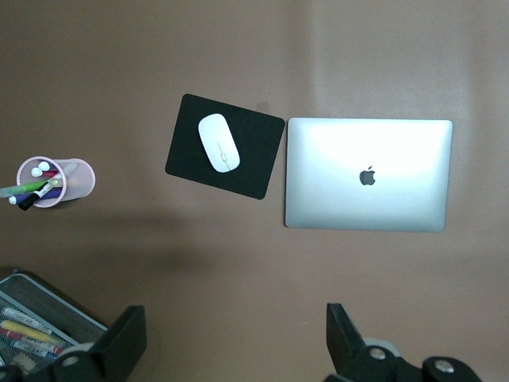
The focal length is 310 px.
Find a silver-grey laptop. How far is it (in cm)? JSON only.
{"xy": [361, 174], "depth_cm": 58.2}
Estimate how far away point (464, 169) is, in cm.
57.4
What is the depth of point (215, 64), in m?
0.588
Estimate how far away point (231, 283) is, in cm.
63.3
